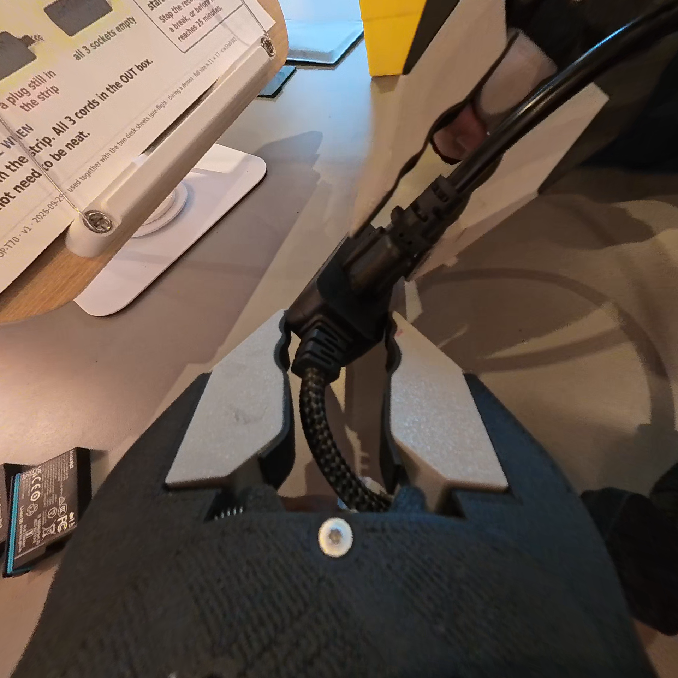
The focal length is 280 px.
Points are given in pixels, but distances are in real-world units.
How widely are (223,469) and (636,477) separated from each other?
0.616ft

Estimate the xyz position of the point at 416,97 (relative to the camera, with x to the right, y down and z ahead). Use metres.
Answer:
(0.031, -0.097, 0.114)

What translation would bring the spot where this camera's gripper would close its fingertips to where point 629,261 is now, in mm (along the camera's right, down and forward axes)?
(190, -36, 33)

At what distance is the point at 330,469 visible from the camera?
88 mm

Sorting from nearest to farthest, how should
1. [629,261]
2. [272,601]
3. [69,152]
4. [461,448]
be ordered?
[272,601], [461,448], [69,152], [629,261]

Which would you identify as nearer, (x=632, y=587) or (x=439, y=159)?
(x=632, y=587)

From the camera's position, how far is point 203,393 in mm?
85

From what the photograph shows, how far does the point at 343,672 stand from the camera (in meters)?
0.037

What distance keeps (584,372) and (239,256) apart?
0.857ft

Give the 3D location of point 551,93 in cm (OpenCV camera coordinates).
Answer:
(7.3, -8.4, 9.8)

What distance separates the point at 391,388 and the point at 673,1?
0.148 meters

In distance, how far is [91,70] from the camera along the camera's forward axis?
0.516 feet

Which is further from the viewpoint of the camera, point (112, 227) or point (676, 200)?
point (676, 200)

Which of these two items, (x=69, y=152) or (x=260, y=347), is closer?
(x=260, y=347)

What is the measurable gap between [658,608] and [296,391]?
0.186 meters

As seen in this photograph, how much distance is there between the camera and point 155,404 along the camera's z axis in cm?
20.0

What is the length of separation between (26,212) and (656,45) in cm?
27.9

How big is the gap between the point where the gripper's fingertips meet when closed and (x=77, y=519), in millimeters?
190

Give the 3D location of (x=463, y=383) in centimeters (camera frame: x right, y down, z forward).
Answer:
(3.9, 1.4, 8.9)

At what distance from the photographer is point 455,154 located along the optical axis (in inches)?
7.49

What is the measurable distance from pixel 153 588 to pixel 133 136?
0.724 ft

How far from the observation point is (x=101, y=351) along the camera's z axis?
0.230 metres

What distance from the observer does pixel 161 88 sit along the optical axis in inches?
7.02

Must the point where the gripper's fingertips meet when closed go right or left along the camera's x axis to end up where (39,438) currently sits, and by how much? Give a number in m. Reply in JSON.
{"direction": "left", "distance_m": 0.214}

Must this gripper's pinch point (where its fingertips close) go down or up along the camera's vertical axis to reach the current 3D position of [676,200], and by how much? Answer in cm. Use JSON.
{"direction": "up", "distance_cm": 8.3}

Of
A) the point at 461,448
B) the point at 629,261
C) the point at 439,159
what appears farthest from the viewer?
the point at 439,159

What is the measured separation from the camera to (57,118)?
0.484ft
